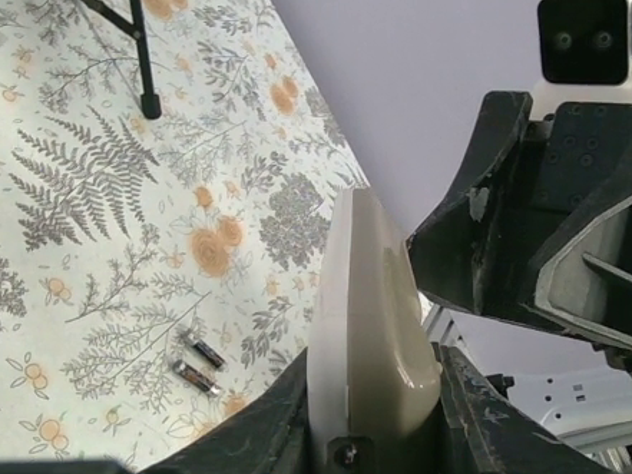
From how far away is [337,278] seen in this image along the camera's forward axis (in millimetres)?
107

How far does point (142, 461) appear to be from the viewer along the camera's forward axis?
1.377 ft

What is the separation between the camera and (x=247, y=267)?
0.59 metres

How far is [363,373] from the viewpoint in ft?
0.30

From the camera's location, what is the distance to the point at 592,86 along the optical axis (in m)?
0.28

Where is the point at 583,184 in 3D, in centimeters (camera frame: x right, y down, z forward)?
(11.3, -2.3, 24.9)

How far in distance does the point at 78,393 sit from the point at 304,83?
0.54 meters

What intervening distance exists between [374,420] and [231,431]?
22mm

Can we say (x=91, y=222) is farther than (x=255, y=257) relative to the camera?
No

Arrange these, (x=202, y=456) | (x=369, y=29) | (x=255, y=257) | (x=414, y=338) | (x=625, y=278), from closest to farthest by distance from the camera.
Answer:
1. (x=202, y=456)
2. (x=414, y=338)
3. (x=625, y=278)
4. (x=255, y=257)
5. (x=369, y=29)

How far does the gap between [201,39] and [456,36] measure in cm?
32.4

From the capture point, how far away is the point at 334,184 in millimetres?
796

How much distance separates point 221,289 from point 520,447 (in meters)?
0.48

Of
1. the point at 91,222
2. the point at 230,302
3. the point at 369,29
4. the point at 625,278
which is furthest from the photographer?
the point at 369,29

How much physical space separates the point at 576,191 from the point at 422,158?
2.053ft

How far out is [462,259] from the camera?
0.23 metres

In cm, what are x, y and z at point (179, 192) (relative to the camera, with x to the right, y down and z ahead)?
(-11.5, -3.8, 55.8)

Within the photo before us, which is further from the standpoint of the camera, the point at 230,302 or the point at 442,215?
the point at 230,302

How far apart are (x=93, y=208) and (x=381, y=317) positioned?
1.370ft

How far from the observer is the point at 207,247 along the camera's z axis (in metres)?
0.56

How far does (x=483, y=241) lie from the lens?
249mm

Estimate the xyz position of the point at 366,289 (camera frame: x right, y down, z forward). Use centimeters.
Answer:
(0.9, 0.9, 10.2)

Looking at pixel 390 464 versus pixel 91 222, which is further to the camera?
pixel 91 222
